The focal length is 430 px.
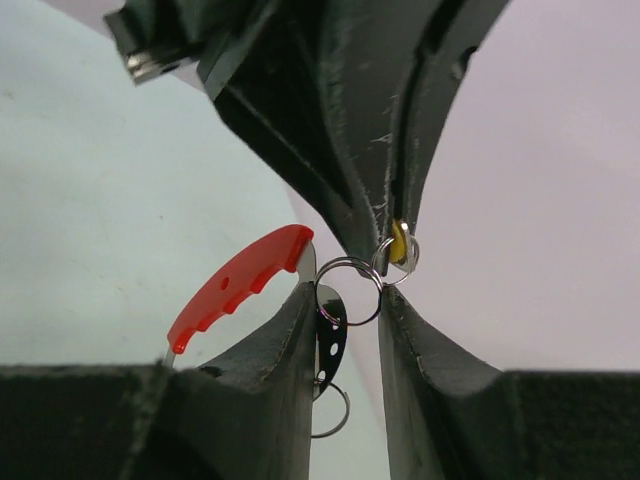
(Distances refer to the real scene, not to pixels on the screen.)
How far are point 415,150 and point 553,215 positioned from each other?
0.565 m

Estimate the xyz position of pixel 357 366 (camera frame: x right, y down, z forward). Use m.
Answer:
(0.062, 0.206, 0.697)

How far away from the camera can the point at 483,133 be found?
25.73 inches

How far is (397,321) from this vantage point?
0.103 meters

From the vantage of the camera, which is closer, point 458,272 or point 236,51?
point 236,51

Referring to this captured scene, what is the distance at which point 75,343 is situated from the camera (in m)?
0.350

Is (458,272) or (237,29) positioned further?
(458,272)

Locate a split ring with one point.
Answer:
(350, 290)

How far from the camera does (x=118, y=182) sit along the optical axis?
18.70 inches

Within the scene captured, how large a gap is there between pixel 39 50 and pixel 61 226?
0.219 metres

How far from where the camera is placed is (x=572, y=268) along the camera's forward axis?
1.870 feet

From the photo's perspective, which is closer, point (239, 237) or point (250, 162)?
point (239, 237)

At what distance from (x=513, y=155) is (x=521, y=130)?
3.9cm

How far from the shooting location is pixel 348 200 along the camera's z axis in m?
0.131

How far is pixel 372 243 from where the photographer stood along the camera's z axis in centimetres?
13.8

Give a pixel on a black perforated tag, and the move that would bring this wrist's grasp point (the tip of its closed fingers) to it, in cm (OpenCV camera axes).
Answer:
[329, 340], offset (-0.7, 1.4, -1.5)

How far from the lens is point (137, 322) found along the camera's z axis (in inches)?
15.97

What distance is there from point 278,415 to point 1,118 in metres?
0.452

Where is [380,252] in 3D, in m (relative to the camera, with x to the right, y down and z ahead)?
(0.020, 0.004, 0.140)
